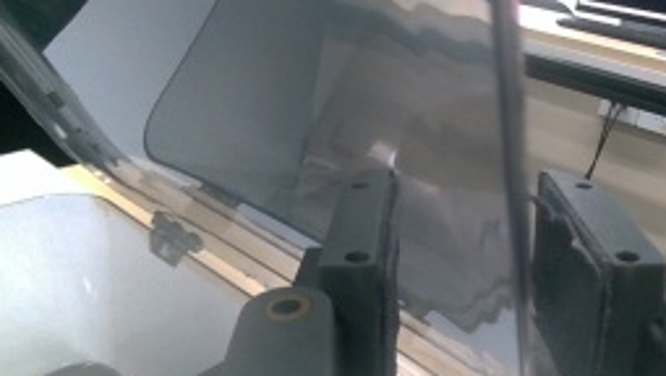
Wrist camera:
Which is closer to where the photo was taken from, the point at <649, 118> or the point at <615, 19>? It's the point at <649, 118>.
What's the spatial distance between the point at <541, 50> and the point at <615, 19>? They're about 656 mm apart.
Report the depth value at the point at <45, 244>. Approximately 281 mm.
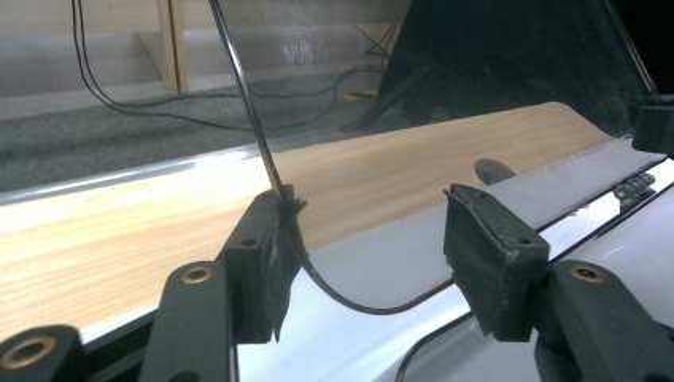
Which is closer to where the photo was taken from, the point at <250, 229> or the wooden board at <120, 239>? It's the point at <250, 229>.
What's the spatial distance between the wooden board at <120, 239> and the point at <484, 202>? They're about 203 mm apart.
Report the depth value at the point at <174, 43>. Approximately 1162 mm.
